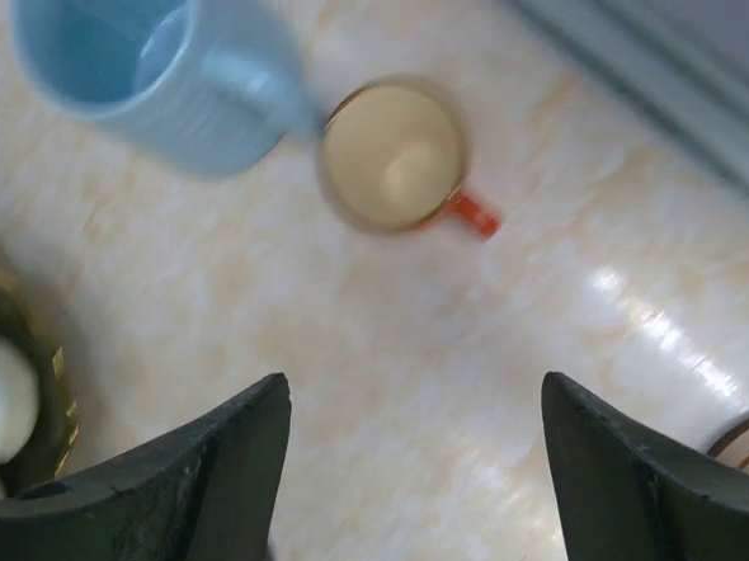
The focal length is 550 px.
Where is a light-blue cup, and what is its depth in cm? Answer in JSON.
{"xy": [174, 70], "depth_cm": 21.8}
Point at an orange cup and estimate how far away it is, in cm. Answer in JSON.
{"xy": [395, 149], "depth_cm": 23.3}
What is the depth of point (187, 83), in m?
0.225
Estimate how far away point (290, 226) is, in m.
0.298
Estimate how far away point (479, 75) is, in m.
0.279
